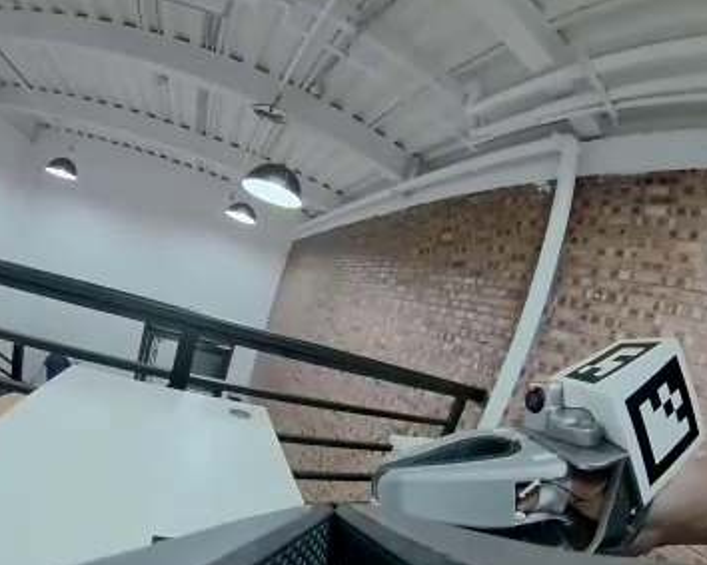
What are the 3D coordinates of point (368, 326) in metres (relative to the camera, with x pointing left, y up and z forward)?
(-0.151, -0.429, 2.972)

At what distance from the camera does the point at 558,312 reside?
58.15 inches

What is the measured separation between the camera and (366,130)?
9.813 feet

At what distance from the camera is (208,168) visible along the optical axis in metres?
5.033

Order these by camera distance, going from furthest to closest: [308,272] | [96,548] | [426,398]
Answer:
[308,272] > [426,398] > [96,548]

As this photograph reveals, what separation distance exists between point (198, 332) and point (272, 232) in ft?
17.280

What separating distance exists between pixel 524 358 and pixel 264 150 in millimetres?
4071

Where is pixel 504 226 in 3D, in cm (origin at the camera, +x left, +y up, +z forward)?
(-102.4, 41.3, 202.1)

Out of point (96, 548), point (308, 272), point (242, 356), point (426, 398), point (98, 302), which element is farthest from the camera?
point (242, 356)

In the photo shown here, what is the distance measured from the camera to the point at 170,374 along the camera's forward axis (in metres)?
0.871

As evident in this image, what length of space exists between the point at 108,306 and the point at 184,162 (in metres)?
5.271

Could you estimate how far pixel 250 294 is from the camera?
5719mm

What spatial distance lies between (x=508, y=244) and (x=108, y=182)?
5892mm

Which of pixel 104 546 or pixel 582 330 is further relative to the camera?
pixel 582 330

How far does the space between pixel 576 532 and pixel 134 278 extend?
5.965 metres

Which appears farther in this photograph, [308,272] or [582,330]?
[308,272]

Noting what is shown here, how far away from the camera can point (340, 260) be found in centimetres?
406.7

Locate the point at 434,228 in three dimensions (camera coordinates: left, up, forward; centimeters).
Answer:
(-69.8, 48.1, 266.3)

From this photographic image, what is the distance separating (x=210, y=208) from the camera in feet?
17.373

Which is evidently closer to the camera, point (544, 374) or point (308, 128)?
point (544, 374)

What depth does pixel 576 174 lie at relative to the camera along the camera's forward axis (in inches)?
65.57

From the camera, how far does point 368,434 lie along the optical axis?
2344 millimetres

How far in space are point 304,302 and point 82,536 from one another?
4.513 metres
